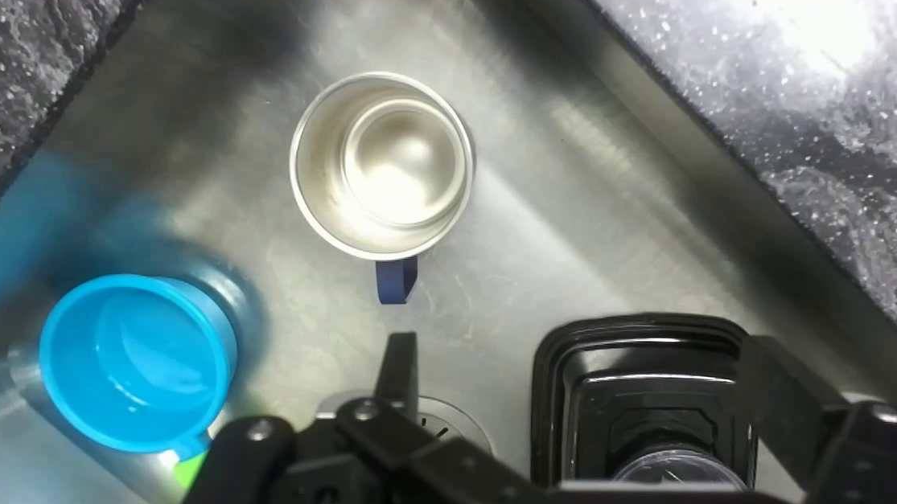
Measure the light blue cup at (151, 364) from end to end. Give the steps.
Physical span: about 12.2 cm
Endpoints: (40, 346), (230, 378)
Span in the image = sqrt((230 - 40)^2 + (378 - 346)^2) = 193 px
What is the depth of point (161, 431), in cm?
40.4
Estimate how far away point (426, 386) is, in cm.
41.9
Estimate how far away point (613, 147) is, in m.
0.37
